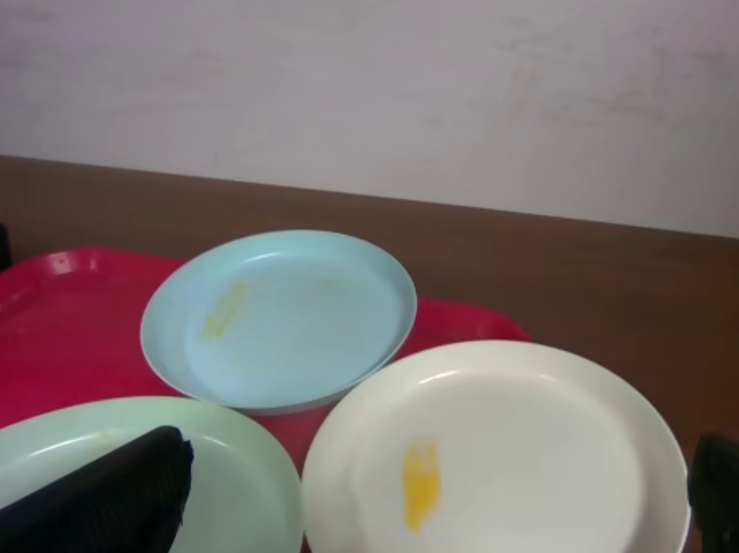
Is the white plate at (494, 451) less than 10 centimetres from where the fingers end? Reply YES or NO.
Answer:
NO
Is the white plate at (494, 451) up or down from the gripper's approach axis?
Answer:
down
